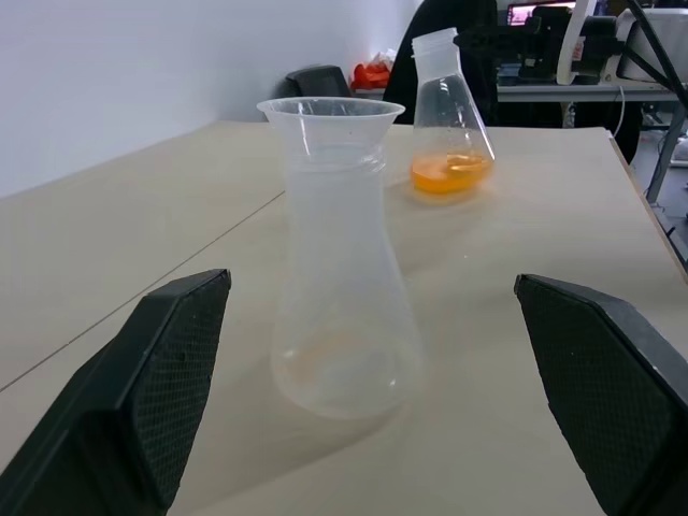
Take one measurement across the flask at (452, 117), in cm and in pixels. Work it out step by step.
True size: about 15.7 cm
Edges: (452, 28), (452, 191)
Size in pixels = 191 - 28 = 163 px
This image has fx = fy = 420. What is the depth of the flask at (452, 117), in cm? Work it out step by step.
Distance from the camera = focal length * true size / size in pixels = 420 * 15.7 / 163 = 40.5 cm
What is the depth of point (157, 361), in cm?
6.3
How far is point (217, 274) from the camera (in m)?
0.10
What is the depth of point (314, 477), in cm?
18.7
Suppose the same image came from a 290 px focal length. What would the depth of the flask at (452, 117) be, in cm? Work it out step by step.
Distance from the camera = focal length * true size / size in pixels = 290 * 15.7 / 163 = 27.9 cm
